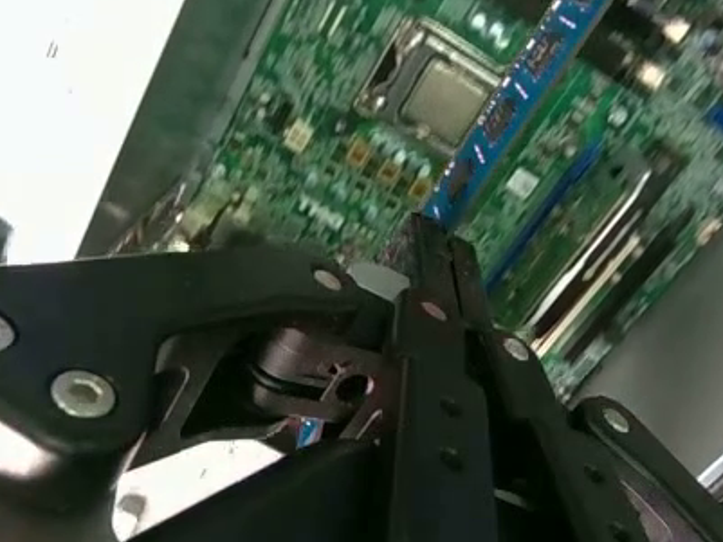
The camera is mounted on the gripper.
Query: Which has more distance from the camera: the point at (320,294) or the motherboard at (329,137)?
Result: the motherboard at (329,137)
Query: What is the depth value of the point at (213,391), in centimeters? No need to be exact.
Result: 11 centimeters
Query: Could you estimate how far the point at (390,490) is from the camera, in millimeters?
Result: 77 millimeters
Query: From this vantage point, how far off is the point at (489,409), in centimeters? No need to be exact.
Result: 11 centimeters
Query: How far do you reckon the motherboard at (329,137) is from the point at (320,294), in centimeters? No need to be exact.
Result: 27 centimeters
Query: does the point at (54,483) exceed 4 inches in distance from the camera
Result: no
